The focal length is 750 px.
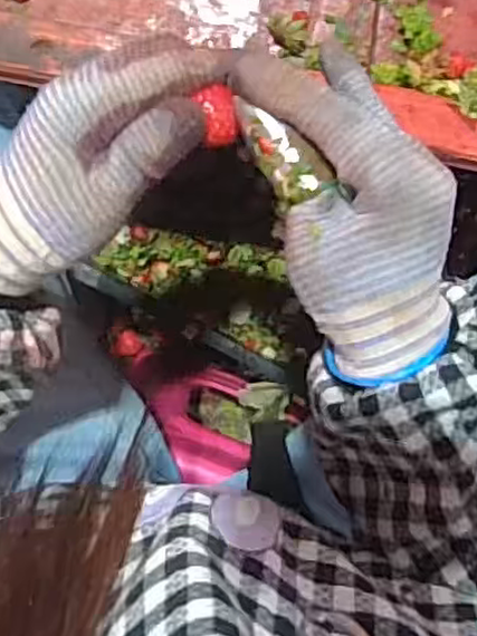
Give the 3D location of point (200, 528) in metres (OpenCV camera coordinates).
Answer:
(-0.013, 0.074, 0.293)

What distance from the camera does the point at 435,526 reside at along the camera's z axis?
1.053ft

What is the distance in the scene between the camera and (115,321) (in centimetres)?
88.6

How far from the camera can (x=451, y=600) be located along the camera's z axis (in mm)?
323

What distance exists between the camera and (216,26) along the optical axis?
405 millimetres

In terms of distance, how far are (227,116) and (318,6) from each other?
0.161 metres

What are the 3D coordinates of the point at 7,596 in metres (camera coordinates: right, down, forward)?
(-0.069, 0.082, 0.254)

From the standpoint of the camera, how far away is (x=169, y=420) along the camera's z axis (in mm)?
653

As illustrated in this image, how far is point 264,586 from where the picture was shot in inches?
11.29

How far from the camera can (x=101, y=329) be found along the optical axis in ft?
2.882

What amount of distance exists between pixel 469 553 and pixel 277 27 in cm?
27.8

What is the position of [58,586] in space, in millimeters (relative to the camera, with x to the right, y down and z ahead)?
(-58, 86, 275)

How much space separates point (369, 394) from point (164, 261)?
43.4cm

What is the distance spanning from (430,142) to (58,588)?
0.898 ft

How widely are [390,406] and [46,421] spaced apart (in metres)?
0.249

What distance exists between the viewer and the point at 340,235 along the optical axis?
28.0 centimetres

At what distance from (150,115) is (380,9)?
0.196 m

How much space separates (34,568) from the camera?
269mm
